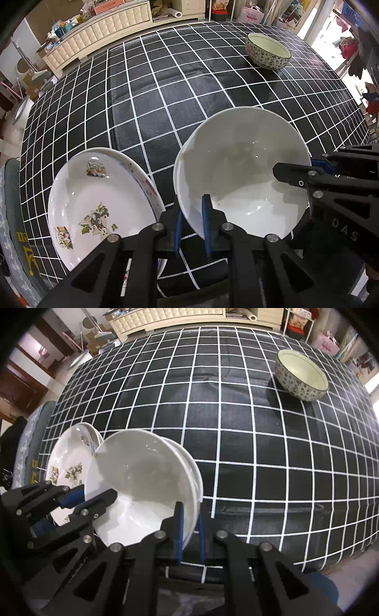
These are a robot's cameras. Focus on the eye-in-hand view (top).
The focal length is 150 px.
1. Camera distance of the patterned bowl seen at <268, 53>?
about 0.197m
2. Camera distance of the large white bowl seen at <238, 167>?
about 0.142m
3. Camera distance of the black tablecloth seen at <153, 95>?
about 0.230m
